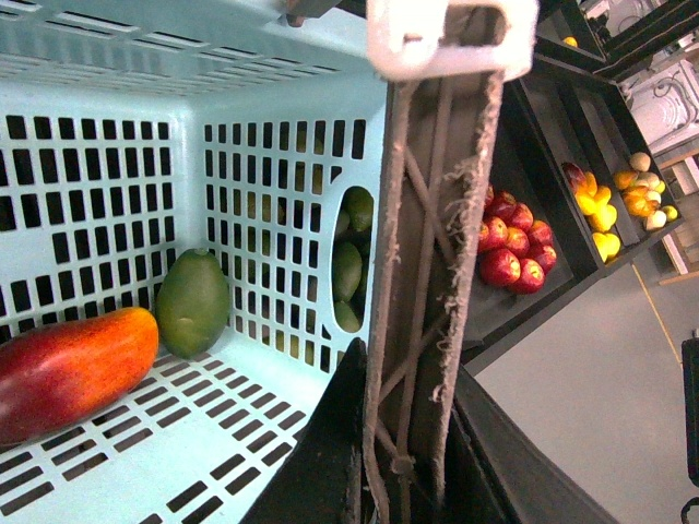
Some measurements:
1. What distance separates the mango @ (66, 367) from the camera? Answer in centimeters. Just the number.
26
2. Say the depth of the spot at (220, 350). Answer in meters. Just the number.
0.36
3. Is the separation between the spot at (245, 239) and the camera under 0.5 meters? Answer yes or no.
yes
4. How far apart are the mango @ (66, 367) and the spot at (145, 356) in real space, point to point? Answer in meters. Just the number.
0.05
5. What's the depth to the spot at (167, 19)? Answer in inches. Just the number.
6
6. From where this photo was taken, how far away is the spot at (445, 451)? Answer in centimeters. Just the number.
8
